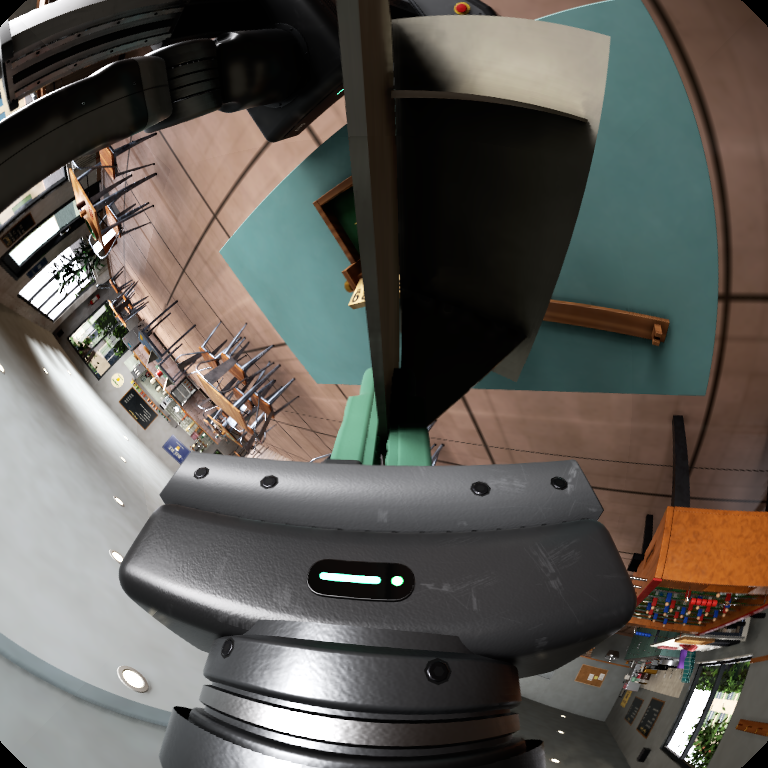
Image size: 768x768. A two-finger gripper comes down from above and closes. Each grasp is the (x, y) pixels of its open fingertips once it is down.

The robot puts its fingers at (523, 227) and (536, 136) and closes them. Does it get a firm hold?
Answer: No

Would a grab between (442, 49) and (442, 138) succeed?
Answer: Yes

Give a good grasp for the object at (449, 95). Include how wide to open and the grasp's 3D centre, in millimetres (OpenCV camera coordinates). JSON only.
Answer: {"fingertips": [[443, 121], [456, 70]], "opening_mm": 24, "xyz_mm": [26, -113, 85]}

